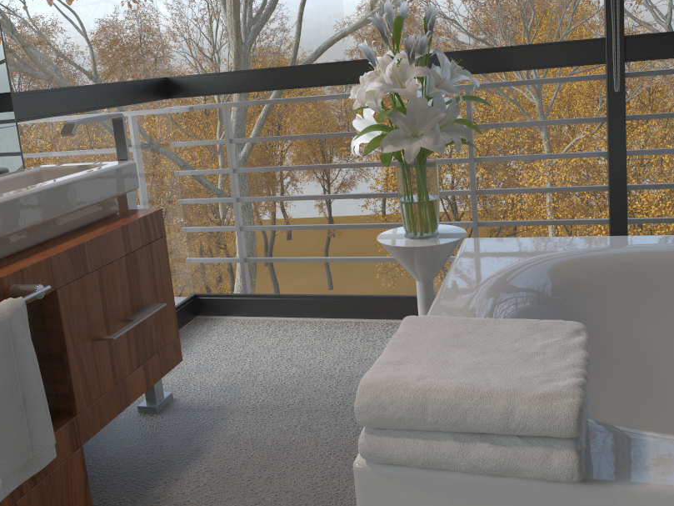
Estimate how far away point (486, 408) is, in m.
1.083
